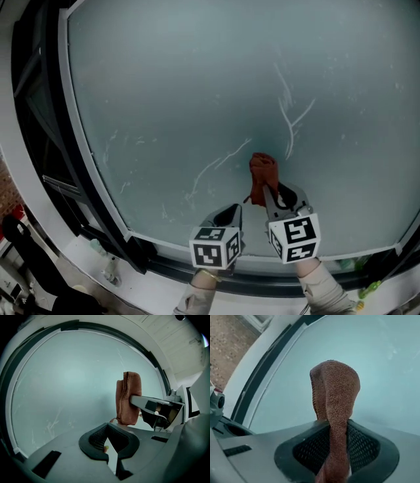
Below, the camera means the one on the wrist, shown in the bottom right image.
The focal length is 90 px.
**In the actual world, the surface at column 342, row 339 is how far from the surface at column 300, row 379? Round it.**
23 cm.

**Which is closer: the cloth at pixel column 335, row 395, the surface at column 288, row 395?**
The cloth at pixel column 335, row 395.

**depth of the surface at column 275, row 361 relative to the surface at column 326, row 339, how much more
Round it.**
35 cm.

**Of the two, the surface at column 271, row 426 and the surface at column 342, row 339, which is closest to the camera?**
The surface at column 342, row 339.

